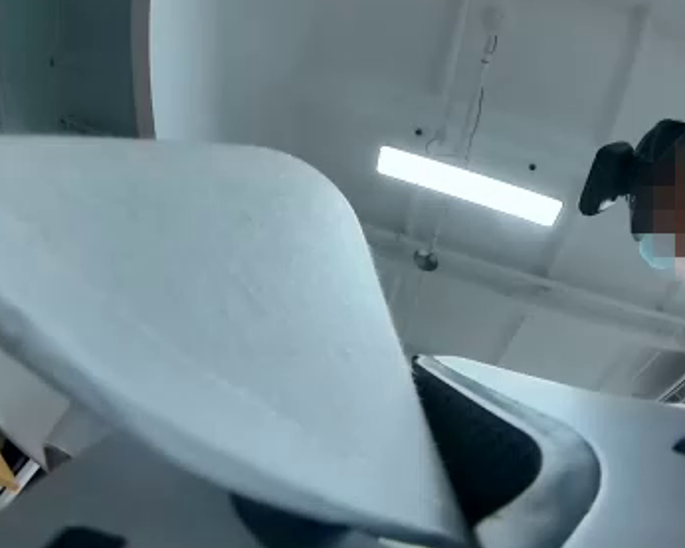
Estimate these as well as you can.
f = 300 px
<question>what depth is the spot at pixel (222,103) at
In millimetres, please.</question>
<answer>I'd estimate 1919 mm.</answer>
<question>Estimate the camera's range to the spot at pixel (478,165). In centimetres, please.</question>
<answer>Around 216.4 cm.</answer>
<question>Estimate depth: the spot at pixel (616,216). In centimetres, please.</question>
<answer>Approximately 180.6 cm.</answer>
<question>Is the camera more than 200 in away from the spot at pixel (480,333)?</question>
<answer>nope</answer>
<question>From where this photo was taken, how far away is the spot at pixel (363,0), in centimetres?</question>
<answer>About 173.7 cm from the camera.</answer>
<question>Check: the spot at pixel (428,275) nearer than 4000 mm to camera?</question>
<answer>yep</answer>
